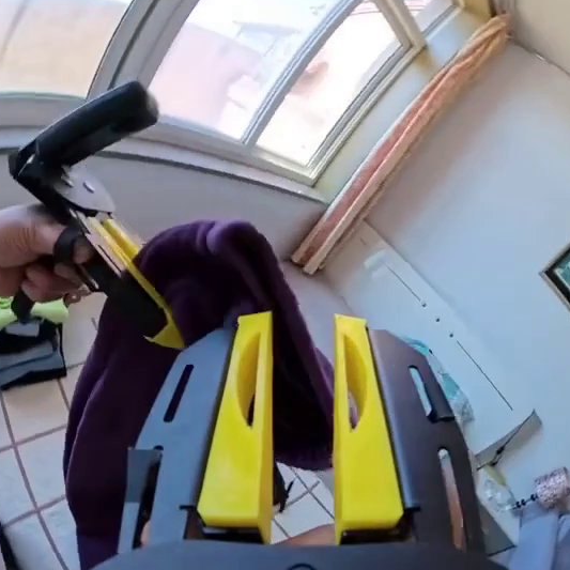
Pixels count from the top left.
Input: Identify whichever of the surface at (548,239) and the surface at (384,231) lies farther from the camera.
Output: the surface at (384,231)
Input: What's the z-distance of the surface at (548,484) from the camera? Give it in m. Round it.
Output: about 1.3 m
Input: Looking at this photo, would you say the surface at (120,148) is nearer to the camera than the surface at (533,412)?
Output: yep
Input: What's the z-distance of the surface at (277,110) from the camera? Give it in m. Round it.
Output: about 1.7 m
